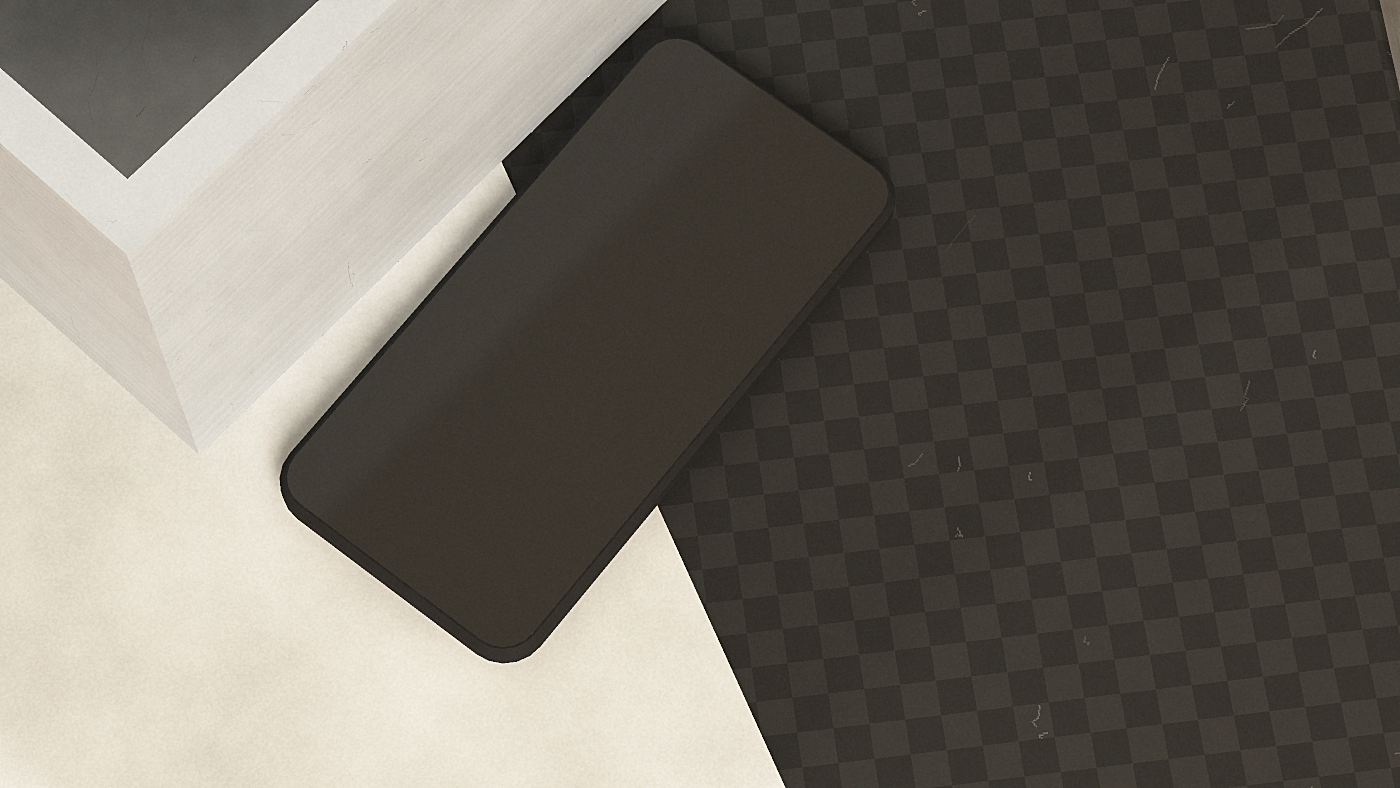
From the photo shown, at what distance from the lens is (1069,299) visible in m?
0.857

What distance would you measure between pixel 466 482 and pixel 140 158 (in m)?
0.121

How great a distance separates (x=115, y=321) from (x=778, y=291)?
0.163 metres

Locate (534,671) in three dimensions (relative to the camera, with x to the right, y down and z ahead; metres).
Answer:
(-0.039, 0.066, 0.820)

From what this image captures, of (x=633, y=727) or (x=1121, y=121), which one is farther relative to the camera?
(x=1121, y=121)

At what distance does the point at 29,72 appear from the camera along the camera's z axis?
2.866 ft

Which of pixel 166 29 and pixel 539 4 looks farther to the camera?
pixel 166 29

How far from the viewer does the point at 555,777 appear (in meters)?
0.810

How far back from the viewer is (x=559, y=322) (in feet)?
2.768

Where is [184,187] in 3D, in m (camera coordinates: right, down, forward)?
(-0.109, -0.044, 0.733)

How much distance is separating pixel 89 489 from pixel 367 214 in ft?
0.314

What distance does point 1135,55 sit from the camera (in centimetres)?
88.2

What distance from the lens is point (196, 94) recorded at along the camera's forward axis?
872 millimetres

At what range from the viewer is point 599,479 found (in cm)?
82.9

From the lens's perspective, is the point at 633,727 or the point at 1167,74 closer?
the point at 633,727

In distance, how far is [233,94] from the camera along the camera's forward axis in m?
0.741

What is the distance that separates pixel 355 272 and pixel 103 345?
0.063 metres
